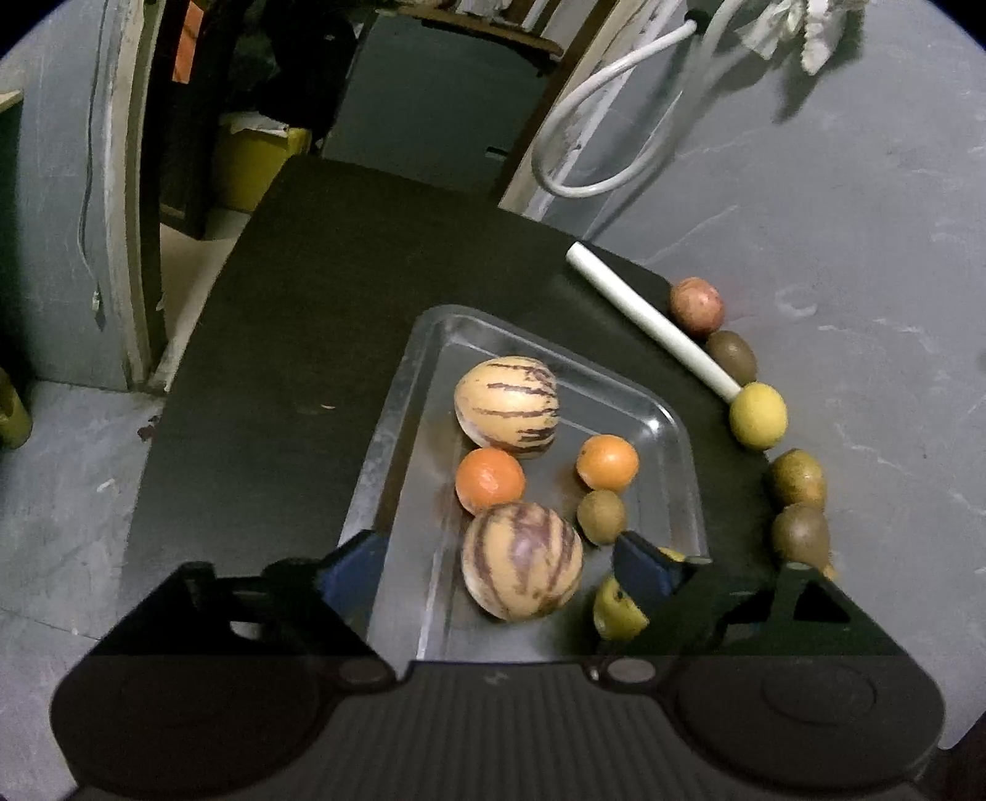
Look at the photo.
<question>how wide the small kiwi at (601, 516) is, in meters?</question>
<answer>0.026m.</answer>
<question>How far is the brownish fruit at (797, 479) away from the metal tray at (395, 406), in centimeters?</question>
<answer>31.9cm.</answer>
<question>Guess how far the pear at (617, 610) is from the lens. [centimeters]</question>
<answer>18.5cm.</answer>
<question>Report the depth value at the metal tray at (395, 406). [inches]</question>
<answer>8.6in.</answer>
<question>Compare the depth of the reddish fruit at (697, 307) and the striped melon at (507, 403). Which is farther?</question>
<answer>The reddish fruit.</answer>
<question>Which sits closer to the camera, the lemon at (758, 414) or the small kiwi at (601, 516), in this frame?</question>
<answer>The small kiwi.</answer>
